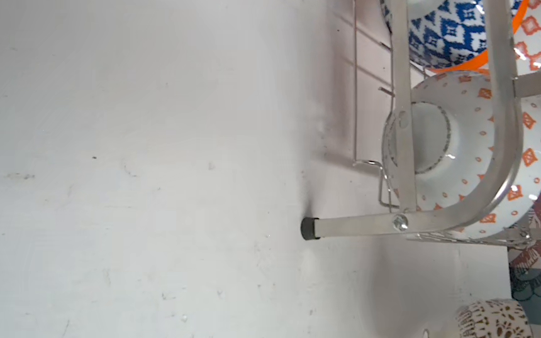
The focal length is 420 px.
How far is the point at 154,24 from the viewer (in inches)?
9.44

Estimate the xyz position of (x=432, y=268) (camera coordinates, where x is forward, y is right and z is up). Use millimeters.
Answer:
(490, 184, -104)

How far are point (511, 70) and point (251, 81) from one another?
16.1 centimetres

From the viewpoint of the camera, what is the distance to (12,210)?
182mm

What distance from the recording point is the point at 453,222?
0.799ft

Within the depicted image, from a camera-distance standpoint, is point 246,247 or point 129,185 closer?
point 129,185

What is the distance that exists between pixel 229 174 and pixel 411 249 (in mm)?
262

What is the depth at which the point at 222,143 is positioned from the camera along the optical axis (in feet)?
0.892

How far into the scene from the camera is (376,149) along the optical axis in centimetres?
41.9

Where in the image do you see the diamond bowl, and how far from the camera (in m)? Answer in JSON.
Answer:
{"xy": [464, 153], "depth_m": 0.261}

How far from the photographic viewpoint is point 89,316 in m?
0.204

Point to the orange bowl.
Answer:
[521,10]

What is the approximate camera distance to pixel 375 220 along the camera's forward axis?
278 millimetres

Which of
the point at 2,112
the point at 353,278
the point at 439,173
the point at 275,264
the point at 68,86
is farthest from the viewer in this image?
the point at 353,278

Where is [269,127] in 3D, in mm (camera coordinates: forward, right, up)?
(306, 0, 30)

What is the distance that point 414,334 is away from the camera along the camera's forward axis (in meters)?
0.442

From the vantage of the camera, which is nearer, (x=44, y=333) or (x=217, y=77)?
(x=44, y=333)

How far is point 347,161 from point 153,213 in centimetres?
19.9

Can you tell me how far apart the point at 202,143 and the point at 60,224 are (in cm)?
9.1
